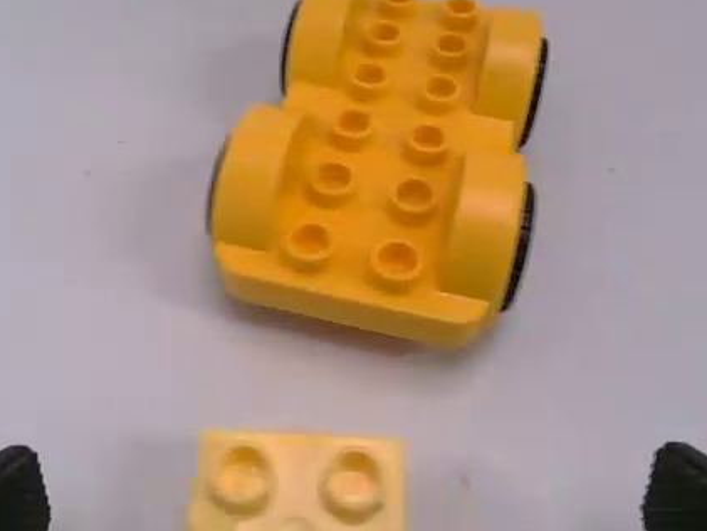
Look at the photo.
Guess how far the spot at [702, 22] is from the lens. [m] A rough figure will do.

about 0.20 m

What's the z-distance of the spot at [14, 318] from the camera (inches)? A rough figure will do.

about 5 in

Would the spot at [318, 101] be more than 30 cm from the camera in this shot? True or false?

false

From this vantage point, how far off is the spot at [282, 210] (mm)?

about 125 mm

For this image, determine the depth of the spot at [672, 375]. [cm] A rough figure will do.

about 13 cm

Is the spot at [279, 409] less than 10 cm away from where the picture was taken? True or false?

false

